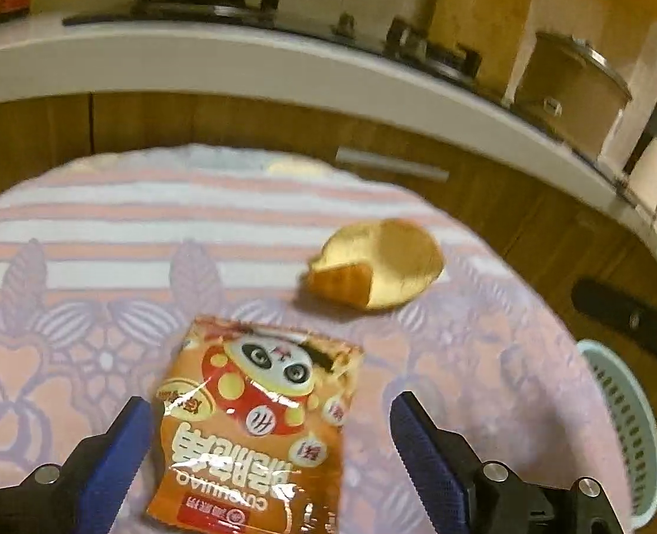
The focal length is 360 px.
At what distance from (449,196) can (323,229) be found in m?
0.247

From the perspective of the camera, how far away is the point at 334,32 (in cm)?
37.1

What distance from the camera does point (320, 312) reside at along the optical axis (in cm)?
20.2

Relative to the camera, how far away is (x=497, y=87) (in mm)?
882

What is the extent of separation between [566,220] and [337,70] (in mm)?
503

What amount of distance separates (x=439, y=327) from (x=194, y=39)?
0.273 m

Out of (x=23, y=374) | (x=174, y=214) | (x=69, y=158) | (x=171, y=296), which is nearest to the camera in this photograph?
(x=23, y=374)

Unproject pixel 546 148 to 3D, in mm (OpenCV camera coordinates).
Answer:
(295, -162, 401)

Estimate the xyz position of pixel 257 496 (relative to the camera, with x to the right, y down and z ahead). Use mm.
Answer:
(-23, 82, 109)

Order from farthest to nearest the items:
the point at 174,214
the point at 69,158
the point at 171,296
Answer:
the point at 69,158, the point at 174,214, the point at 171,296

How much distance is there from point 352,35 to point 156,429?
440 millimetres

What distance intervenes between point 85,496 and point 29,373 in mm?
103

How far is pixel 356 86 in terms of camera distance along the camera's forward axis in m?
0.292

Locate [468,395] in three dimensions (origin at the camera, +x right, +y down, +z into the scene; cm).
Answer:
(8.7, 7.5, 19.9)

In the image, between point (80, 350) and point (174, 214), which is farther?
point (174, 214)

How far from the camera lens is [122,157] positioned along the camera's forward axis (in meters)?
0.249

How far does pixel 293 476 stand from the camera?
120 millimetres

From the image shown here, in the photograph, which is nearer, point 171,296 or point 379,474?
point 379,474

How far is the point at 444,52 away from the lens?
551 mm

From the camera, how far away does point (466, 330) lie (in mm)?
236

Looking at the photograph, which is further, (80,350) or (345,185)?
(345,185)

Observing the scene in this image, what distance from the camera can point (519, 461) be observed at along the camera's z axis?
0.575ft

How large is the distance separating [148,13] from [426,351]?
0.381 metres
